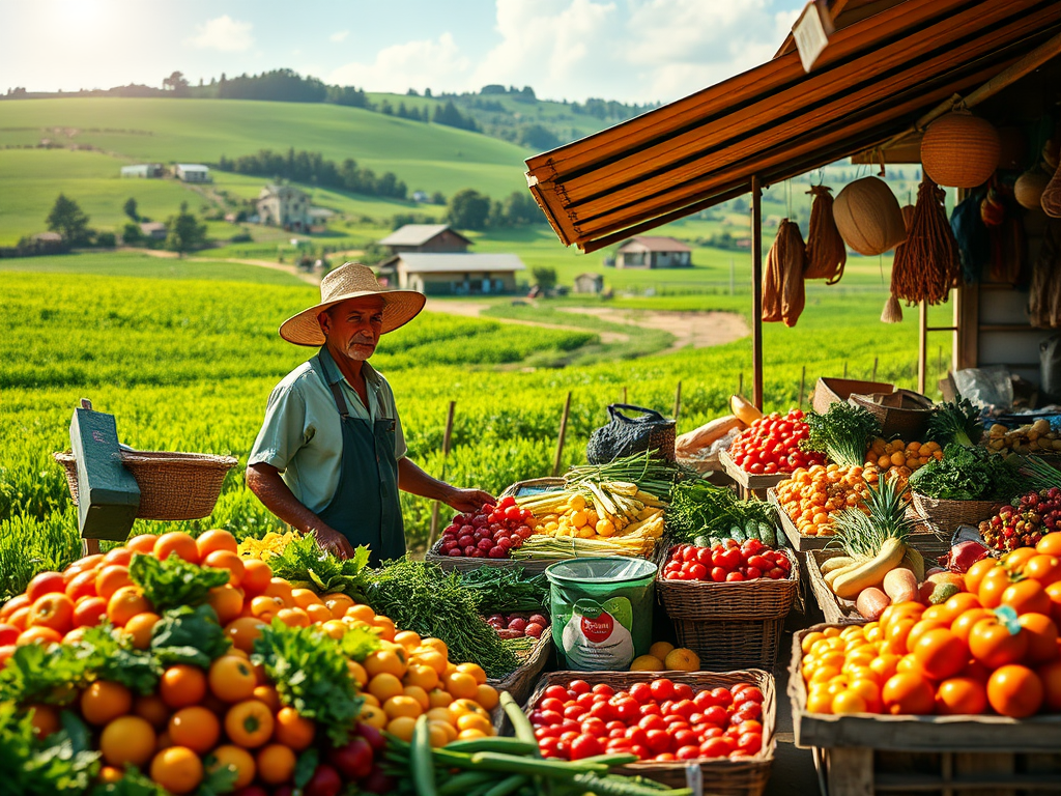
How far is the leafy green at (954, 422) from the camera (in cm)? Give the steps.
Edges: (927, 430), (983, 430)
Actual span ≈ 33.5 cm
Span in the image = 983 − 927 = 56 px
Focal length ≈ 900 px
Distance from the camera = focal length × actual span ÷ span in the image = 900 × 33.5 ÷ 56 = 538.4 cm
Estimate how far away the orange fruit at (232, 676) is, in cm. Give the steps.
Edges: (207, 679), (256, 679)
Actual span ≈ 11.3 cm
Span in the image = 256 − 207 = 49 px
Distance from the camera = focal length × actual span ÷ span in the image = 900 × 11.3 ÷ 49 = 207.6 cm
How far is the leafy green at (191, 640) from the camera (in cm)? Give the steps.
Edges: (150, 641), (232, 641)
Actual span ≈ 19.2 cm
Span in the image = 232 − 150 = 82 px
Distance from the camera = focal length × actual span ÷ span in the image = 900 × 19.2 ÷ 82 = 210.7 cm
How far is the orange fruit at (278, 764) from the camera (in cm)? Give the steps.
Edges: (275, 743), (275, 785)
Actual span ≈ 9.5 cm
Span in the image = 785 − 743 = 42 px
Distance from the camera = focal length × actual span ÷ span in the image = 900 × 9.5 ÷ 42 = 203.6 cm
